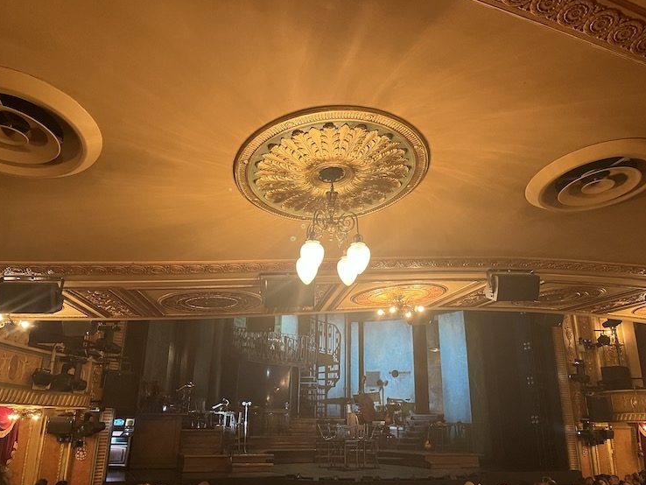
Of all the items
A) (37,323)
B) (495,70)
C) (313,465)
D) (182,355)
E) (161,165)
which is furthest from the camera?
(182,355)

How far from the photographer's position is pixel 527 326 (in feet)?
47.0

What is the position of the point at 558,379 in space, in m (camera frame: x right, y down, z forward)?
(6.60, 3.83, 13.58)

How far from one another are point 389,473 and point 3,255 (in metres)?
8.87

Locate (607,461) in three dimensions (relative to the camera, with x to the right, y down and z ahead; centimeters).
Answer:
(782, 604, 1332)

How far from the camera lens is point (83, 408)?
11.0 m

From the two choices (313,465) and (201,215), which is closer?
(201,215)

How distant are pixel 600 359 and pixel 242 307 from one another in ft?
39.9

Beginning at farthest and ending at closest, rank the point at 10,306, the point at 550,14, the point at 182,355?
the point at 182,355
the point at 10,306
the point at 550,14

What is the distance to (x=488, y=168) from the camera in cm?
381

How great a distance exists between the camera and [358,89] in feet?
9.51

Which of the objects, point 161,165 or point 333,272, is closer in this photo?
point 161,165

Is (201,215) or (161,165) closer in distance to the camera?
(161,165)

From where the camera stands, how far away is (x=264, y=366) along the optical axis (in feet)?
59.6

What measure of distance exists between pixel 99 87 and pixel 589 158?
133 inches

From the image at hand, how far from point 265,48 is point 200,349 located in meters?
16.2

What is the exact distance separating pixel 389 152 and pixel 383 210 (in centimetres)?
102

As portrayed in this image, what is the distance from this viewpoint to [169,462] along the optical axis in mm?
12669

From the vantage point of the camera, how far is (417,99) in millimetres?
2983

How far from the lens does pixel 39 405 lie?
9.59 m

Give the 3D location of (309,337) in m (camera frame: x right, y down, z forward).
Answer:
(-0.55, 3.84, 19.77)

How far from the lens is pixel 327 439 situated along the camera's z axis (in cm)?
1168

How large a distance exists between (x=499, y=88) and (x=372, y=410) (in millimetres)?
10564
